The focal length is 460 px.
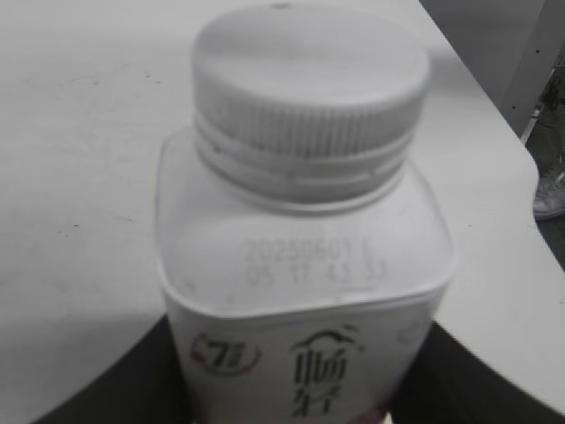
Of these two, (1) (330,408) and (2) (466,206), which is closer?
(1) (330,408)

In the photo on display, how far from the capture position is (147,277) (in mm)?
199

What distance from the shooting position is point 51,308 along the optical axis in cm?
18.6

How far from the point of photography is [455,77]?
35.2cm

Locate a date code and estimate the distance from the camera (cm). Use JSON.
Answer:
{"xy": [304, 264], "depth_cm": 7.3}

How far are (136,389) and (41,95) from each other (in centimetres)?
27.3

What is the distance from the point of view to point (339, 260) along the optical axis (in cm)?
7.5

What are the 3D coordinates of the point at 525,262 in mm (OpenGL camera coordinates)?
(115, -24, -223)

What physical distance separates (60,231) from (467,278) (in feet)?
0.612

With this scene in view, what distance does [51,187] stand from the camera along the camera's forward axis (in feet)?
0.774

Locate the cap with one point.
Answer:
[308,84]

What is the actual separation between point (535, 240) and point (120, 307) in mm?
197

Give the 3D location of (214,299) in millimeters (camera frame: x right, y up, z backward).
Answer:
(-10, -13, -71)

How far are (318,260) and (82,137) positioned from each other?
0.234 metres

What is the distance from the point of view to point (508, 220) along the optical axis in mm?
243

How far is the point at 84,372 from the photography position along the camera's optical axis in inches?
6.56

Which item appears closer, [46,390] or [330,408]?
[330,408]

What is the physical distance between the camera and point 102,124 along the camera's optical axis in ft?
0.913

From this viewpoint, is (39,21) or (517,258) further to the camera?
(39,21)
